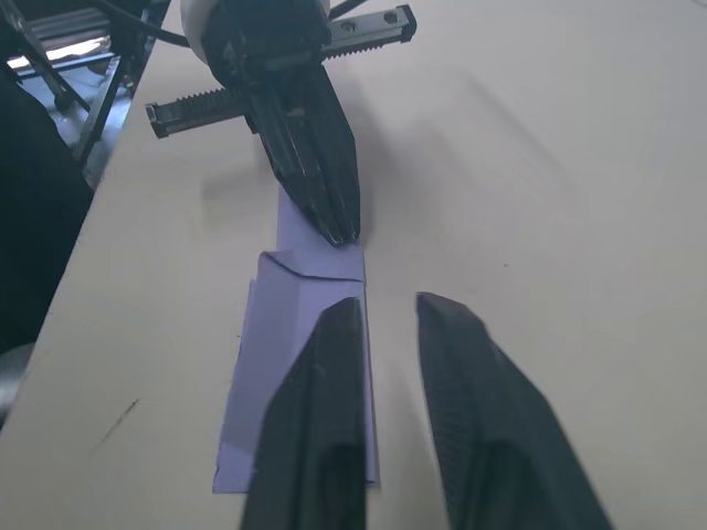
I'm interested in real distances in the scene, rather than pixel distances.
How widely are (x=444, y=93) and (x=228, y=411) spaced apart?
0.199 meters

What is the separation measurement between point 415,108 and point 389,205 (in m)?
0.078

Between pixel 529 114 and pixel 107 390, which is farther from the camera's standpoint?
pixel 529 114

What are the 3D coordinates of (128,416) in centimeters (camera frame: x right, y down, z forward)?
(-7.3, 4.9, 13.7)

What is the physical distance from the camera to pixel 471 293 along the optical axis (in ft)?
0.508

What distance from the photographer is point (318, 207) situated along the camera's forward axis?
0.166 metres

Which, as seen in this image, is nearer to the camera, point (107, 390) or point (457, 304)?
point (457, 304)

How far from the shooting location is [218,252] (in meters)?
0.178

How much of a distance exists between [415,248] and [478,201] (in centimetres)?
3.8

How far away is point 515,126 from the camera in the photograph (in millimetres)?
216

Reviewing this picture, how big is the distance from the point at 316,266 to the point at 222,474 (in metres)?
0.077

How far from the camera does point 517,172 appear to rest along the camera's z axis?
19.4cm

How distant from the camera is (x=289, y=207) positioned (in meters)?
0.188

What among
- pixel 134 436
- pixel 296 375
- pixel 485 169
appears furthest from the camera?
pixel 485 169

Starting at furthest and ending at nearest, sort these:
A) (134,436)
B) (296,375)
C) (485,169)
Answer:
(485,169), (134,436), (296,375)

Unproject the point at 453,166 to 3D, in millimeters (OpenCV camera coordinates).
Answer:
(46, -45, 200)

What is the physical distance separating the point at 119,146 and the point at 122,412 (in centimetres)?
15.6

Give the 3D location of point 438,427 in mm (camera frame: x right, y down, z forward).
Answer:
(15, 30, 79)

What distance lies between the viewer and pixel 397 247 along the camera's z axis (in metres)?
0.171

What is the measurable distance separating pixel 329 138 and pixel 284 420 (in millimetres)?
127

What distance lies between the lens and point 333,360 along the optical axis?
0.072 metres

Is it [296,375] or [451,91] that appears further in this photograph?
[451,91]

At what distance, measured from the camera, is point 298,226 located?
18.0cm
